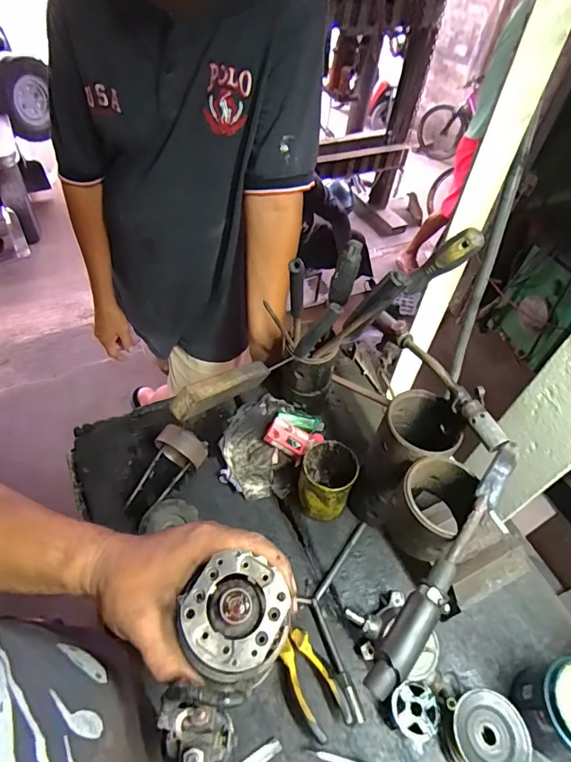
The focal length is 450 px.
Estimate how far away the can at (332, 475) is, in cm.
67.3
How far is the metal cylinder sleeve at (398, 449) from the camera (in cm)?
62.2
